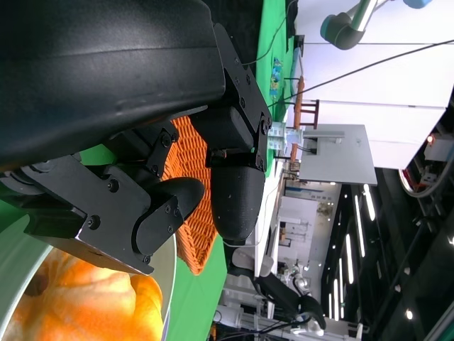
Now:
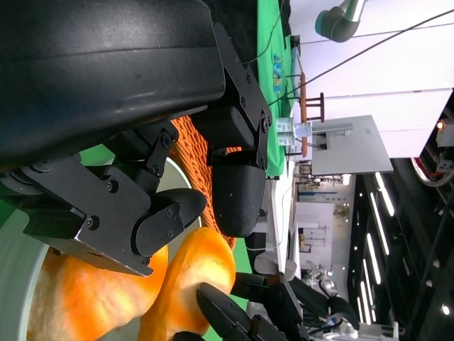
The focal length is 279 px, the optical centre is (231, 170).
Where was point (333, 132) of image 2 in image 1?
[325, 138]
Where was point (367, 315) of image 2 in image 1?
[336, 312]
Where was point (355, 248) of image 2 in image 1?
[333, 247]
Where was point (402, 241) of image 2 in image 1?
[378, 245]
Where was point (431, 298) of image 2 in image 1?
[398, 302]
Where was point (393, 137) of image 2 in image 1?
[383, 148]
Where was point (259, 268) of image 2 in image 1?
[237, 262]
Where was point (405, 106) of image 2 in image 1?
[398, 119]
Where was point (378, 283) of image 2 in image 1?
[350, 283]
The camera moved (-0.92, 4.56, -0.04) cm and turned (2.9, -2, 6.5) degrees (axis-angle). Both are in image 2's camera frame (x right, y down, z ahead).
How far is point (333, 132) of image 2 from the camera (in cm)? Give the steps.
Same point in image 1: (325, 138)
Lens distortion: small
With the camera's turn undone = (325, 138) rotated by (-2.9, 2, -6.5) degrees = (332, 141)
Disparity in y = 141 - 132 = 9 px, too small to triangulate
Depth ≈ 144.4 cm
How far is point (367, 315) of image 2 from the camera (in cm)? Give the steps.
Same point in image 1: (336, 312)
Lens distortion: small
With the camera's turn undone = (336, 312) rotated by (-2.9, 2, -6.5) degrees = (367, 318)
Disparity in y = 318 - 315 = 3 px, too small to triangulate
Depth ≈ 551.7 cm
